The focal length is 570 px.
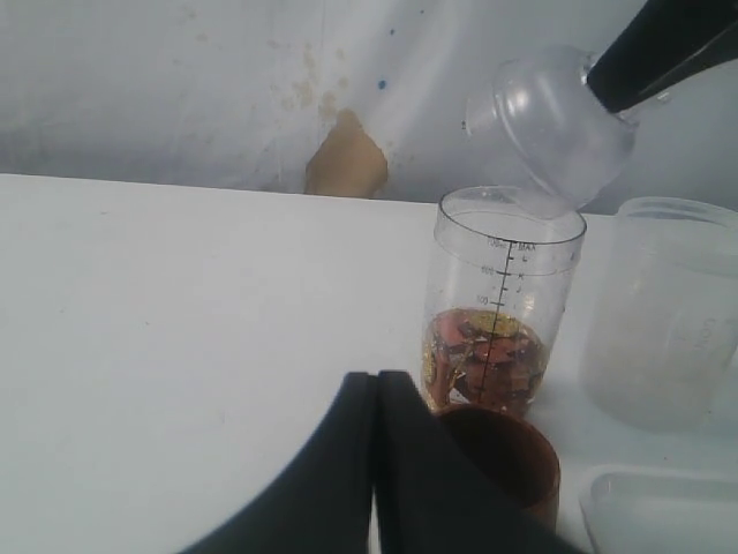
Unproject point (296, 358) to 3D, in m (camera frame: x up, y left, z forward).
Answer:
(-0.082, 0.054, 0.437)

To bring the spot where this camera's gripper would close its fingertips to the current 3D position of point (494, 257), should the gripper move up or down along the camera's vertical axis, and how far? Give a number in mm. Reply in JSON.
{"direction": "up", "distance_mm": 29}

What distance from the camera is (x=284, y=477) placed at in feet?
0.25

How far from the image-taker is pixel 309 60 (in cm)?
70.5

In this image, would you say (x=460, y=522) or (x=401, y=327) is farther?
(x=401, y=327)

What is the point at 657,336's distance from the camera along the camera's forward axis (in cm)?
36.9

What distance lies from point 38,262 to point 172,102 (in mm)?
289

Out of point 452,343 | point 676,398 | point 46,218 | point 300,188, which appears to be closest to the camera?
point 452,343

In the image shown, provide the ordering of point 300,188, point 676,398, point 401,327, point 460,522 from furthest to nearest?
point 300,188 > point 401,327 > point 676,398 > point 460,522

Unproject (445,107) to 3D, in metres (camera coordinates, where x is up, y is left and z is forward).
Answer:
(0.184, -0.101, 0.728)

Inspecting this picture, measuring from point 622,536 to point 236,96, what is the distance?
2.044ft

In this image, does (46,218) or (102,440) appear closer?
(102,440)

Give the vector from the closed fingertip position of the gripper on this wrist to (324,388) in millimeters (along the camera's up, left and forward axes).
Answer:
(-67, 32, 291)

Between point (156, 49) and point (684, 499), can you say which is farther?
point (156, 49)

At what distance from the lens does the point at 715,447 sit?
39.0 cm

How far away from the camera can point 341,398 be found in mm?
101

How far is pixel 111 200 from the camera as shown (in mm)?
677

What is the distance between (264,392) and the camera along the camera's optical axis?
401mm

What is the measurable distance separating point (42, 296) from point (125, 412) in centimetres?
17.4

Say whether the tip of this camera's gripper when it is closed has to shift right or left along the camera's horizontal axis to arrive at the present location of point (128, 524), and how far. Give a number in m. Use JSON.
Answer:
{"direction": "left", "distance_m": 0.128}

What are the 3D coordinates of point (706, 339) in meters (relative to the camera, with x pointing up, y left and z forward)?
(-0.055, -0.214, 0.362)

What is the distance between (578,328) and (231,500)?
0.33m

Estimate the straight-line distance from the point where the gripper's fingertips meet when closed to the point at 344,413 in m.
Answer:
0.03

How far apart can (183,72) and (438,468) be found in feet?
2.38

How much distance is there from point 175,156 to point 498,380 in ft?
1.90

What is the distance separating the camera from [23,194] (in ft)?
2.19

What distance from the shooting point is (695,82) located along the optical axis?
0.72 meters
